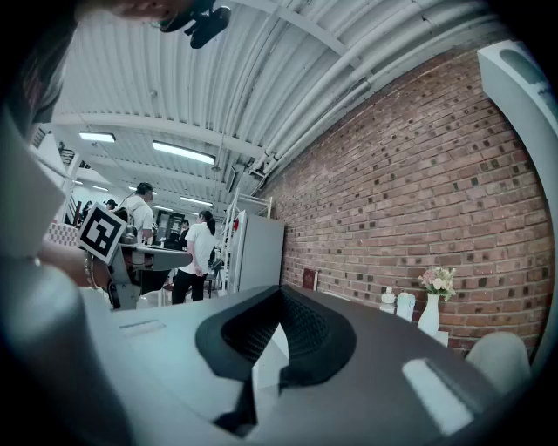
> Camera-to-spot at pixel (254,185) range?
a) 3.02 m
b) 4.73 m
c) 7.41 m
a
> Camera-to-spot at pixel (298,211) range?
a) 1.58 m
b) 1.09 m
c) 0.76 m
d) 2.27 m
a
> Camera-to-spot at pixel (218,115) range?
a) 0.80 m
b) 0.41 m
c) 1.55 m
c
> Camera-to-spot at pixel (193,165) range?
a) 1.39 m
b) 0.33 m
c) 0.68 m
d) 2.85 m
d
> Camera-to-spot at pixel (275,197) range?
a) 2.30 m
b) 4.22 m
a
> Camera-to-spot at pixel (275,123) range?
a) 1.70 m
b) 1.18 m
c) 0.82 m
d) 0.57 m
a
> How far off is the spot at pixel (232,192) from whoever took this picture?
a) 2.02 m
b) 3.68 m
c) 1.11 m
b
